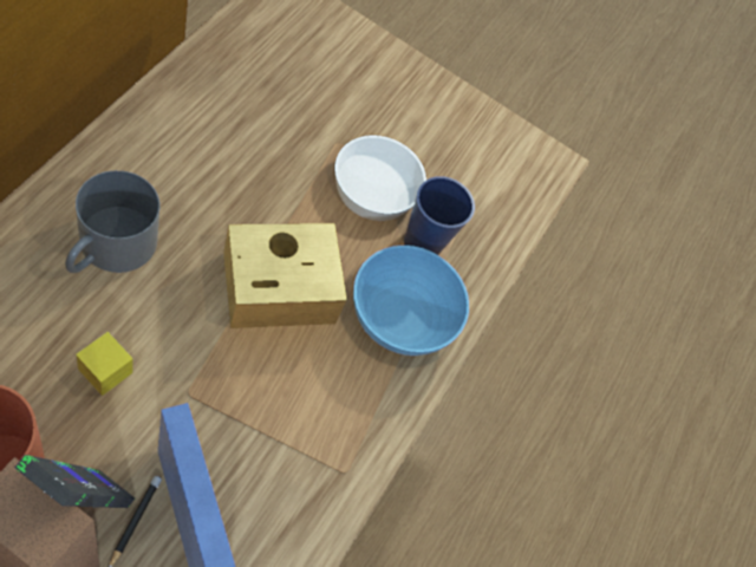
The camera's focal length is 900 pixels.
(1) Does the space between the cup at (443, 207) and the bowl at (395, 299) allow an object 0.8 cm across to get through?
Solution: yes
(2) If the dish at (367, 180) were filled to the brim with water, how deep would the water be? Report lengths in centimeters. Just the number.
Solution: 2.7
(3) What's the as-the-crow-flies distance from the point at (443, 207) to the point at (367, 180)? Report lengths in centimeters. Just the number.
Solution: 12.2
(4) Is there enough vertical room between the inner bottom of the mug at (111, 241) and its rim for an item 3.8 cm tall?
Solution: yes
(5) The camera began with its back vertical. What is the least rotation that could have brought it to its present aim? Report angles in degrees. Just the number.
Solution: 58
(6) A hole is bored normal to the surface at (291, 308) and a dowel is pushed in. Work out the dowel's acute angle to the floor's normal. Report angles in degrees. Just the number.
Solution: 90
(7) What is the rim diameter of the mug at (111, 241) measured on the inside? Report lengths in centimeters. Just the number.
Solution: 9.4
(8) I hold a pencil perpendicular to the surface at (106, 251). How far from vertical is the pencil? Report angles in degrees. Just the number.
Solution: 89
